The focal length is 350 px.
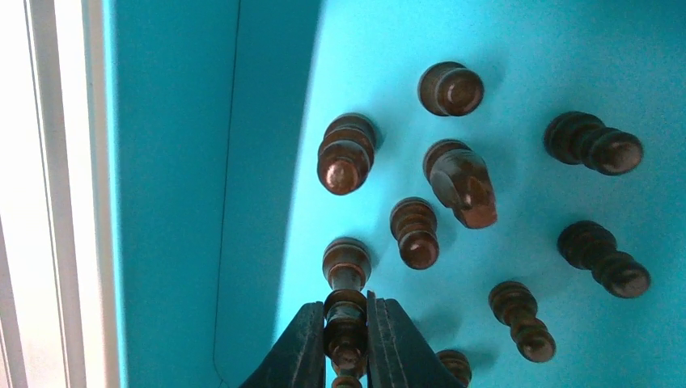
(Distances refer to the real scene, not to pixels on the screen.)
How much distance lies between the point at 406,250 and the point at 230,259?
71mm

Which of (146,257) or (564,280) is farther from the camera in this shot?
(564,280)

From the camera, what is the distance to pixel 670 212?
0.11m

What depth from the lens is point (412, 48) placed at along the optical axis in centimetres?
10.3

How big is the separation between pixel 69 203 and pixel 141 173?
8.8 cm

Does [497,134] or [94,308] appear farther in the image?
[94,308]

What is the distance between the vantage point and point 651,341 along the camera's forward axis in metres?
0.13

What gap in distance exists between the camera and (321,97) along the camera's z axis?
11.0 centimetres

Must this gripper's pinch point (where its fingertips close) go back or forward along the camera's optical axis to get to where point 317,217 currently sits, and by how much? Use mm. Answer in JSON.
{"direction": "forward", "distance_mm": 29}

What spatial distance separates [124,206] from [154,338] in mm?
43

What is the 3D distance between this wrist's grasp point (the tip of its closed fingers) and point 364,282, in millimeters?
25

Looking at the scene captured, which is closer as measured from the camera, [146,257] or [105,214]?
[146,257]

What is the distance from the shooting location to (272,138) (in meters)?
0.12

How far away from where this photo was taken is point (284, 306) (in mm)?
138

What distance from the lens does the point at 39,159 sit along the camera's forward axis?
12.7cm

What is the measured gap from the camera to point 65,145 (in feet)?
0.41

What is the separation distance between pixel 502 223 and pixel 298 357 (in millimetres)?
86

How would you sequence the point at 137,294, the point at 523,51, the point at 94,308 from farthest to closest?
the point at 94,308 > the point at 523,51 > the point at 137,294

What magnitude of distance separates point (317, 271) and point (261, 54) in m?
0.08

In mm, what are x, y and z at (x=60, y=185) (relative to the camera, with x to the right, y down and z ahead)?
(-108, -4, 130)

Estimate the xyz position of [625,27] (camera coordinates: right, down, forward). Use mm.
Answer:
(78, -47, 96)

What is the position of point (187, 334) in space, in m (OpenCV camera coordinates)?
(-0.052, 0.046, 0.115)

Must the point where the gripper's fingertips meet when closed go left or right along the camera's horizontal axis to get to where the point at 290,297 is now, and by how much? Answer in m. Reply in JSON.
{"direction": "left", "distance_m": 0.023}

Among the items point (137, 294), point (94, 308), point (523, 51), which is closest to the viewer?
point (137, 294)

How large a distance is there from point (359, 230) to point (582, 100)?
0.264 ft

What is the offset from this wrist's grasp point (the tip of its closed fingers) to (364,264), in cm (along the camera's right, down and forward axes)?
(0.5, -1.0, 2.7)

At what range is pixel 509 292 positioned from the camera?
0.397 feet
